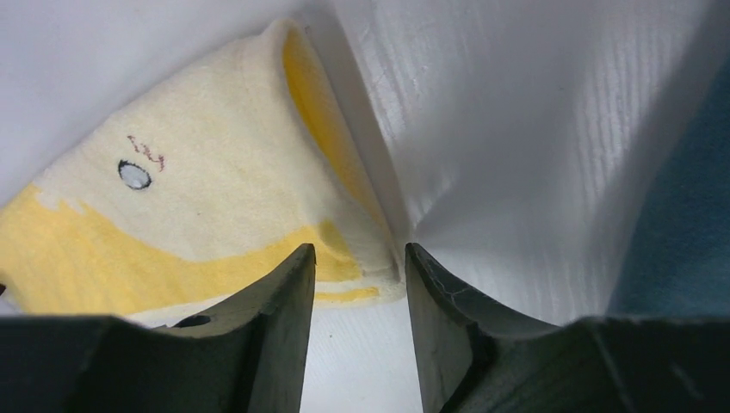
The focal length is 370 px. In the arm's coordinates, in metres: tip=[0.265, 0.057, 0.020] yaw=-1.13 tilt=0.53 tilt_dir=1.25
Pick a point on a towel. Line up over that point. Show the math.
Towel: pixel (213, 178)
Going straight down, the gripper lands at: (359, 249)
Error right in the picture ≈ -0.074 m
Error up in the picture ≈ 0.016 m
Picture right, in the arm's axes = (cos(yaw), sin(yaw)) = (cos(-1.13), sin(-1.13)) = (0.427, -0.904)
Picture up, in the arm's axes = (-sin(yaw), cos(yaw)) = (0.904, 0.427)
Move = error right × picture right + error up × picture up = -0.074 × (0.427, -0.904) + 0.016 × (0.904, 0.427) = (-0.017, 0.074) m
Goal = tip + move = (0.265, 0.057) + (-0.017, 0.074) = (0.248, 0.131) m
Length of the move = √((-0.017)² + 0.074²) = 0.076 m
Already lined up (within 0.02 m)? 0.076 ≥ 0.02, so no
